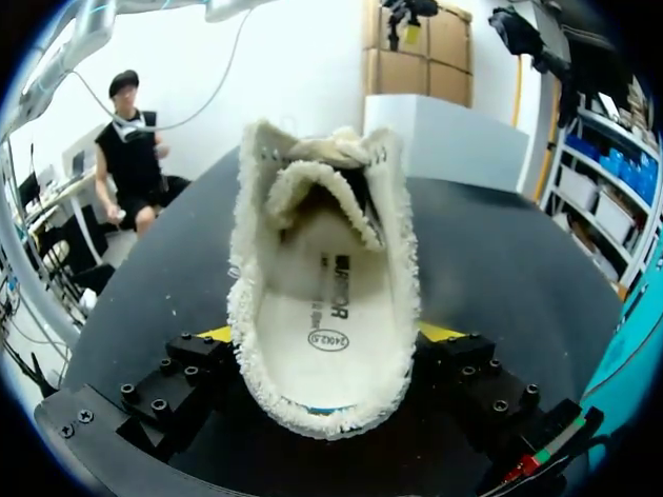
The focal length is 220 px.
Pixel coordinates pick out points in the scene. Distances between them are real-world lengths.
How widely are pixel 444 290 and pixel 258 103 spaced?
154.1cm

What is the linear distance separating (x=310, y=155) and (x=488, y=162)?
1.217 ft

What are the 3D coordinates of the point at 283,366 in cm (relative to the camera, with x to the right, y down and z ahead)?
(-1.8, 4.5, 7.6)

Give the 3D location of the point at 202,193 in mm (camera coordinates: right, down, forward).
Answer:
(-190, -81, 284)

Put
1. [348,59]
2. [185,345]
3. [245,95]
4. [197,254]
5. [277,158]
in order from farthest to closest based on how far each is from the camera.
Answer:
[245,95]
[348,59]
[197,254]
[277,158]
[185,345]

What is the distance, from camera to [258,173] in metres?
0.098

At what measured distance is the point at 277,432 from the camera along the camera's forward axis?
7.4 cm

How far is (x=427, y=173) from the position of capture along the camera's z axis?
13.49 inches

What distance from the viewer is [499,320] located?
0.123 m

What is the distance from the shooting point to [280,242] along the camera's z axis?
0.134 meters

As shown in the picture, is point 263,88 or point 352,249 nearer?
point 352,249

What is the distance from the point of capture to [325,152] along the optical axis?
0.158 metres

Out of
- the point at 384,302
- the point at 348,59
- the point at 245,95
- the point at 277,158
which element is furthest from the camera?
the point at 245,95

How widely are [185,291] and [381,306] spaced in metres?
0.137

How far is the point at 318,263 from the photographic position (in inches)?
5.15

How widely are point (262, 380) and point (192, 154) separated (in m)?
1.812

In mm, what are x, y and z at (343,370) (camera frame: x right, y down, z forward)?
(5, 47, 77)

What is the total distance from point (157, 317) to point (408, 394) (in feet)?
0.540

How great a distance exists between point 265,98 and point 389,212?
1513 mm

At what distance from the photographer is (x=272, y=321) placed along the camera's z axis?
0.094 m

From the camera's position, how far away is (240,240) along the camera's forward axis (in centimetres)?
8.6

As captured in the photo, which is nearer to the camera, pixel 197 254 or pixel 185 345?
pixel 185 345

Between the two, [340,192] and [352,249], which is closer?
[340,192]
